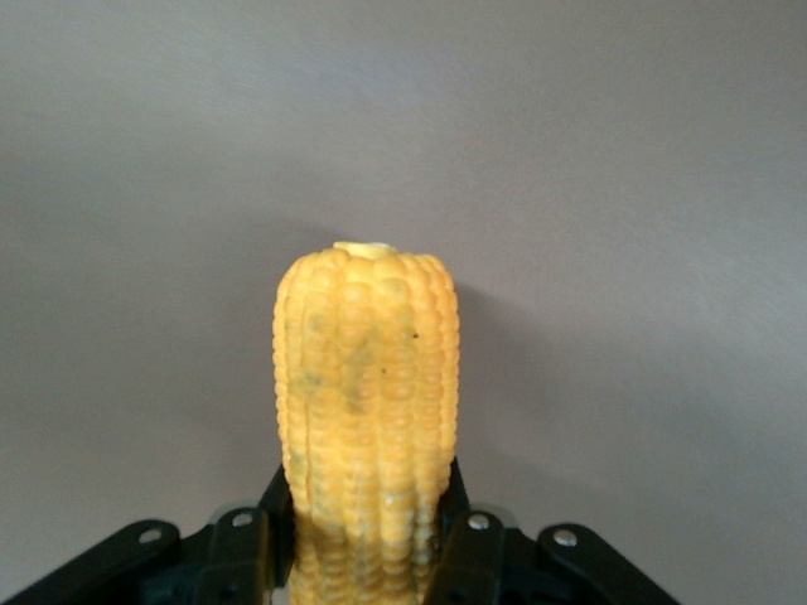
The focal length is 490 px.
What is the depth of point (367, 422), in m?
0.120
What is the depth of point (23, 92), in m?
0.186
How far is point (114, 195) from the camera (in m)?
0.188
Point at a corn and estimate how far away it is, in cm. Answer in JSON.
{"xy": [366, 327], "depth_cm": 11.6}
